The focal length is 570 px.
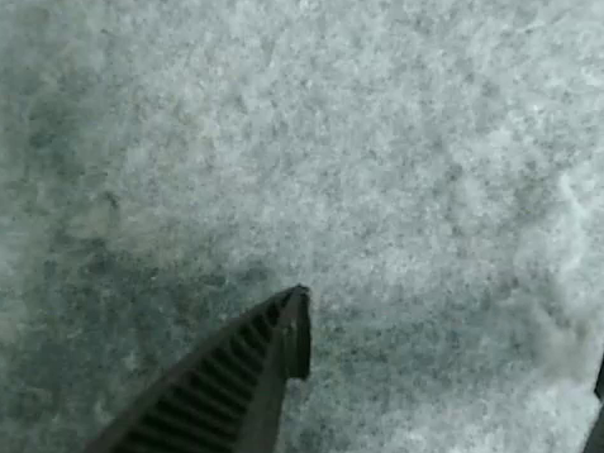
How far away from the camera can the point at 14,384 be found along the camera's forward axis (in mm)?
146

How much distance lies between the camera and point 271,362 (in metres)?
0.10

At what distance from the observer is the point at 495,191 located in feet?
0.43

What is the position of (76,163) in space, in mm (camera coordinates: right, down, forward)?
(-56, -16, 149)

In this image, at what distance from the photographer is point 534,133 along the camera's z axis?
131 mm

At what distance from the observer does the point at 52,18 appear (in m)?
0.15

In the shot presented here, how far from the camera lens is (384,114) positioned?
5.42 inches

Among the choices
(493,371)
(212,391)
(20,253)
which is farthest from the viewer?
(20,253)

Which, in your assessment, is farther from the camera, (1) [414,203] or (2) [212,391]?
(1) [414,203]

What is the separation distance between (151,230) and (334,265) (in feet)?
0.15

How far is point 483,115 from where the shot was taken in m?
0.13

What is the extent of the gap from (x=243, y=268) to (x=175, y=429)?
5.5 centimetres

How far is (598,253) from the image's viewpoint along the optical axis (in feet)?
0.42

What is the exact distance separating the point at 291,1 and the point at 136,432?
106 mm

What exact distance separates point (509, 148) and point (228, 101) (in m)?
0.07

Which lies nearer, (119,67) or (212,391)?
(212,391)

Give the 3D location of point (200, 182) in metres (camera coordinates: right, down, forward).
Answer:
(-0.025, -0.011, 0.144)

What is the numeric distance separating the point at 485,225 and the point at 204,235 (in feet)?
0.22

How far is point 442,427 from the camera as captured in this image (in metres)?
0.13

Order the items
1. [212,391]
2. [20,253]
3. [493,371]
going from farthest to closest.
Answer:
[20,253] → [493,371] → [212,391]

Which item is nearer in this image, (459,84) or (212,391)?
(212,391)

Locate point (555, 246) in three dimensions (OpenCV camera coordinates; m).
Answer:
(0.059, 0.005, 0.129)

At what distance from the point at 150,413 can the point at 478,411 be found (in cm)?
7.5
